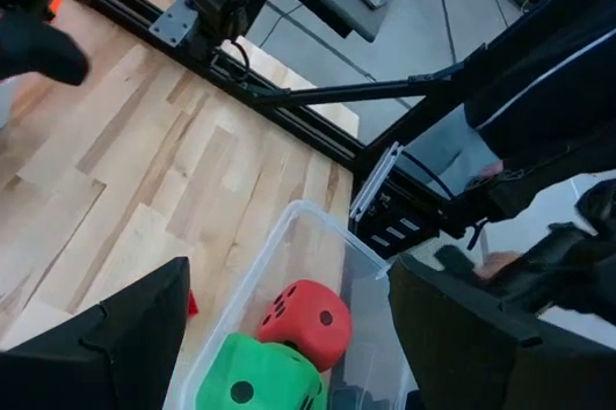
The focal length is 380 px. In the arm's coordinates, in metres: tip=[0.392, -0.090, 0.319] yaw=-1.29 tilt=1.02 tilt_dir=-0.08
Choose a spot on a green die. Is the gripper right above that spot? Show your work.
Green die: pixel (265, 370)
Where the gripper would land: (94, 391)
Gap right in the image: about 0.104 m
Gap up in the image: about 0.008 m
Image right, in the arm's axes = (cos(yaw), sin(yaw)) = (cos(-1.29), sin(-1.29)) = (0.277, -0.961)
Image up, in the arm's axes = (-sin(yaw), cos(yaw)) = (0.961, 0.277)
Move = gap right * image right + gap up * image up = 0.104 * (0.277, -0.961) + 0.008 * (0.961, 0.277) = (0.036, -0.098) m
Target = tip + move = (0.392, -0.090) + (0.036, -0.098) = (0.428, -0.188) m
Distance to move = sqrt(0.036^2 + (-0.098)^2) = 0.104 m
Lined up (within 0.02 m)? 0.104 >= 0.02, so no
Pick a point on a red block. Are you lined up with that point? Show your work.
Red block: pixel (305, 323)
Where the gripper would land: (94, 391)
Gap right in the image: about 0.191 m
Gap up in the image: about 0.070 m
Image right, in the arm's axes = (cos(yaw), sin(yaw)) = (cos(-1.29), sin(-1.29)) = (0.277, -0.961)
Image up, in the arm's axes = (-sin(yaw), cos(yaw)) = (0.961, 0.277)
Move = gap right * image right + gap up * image up = 0.191 * (0.277, -0.961) + 0.070 * (0.961, 0.277) = (0.120, -0.164) m
Target = tip + move = (0.392, -0.090) + (0.120, -0.164) = (0.512, -0.254) m
Distance to move = sqrt(0.120^2 + (-0.164)^2) = 0.203 m
Lined up (within 0.02 m)? 0.203 >= 0.02, so no
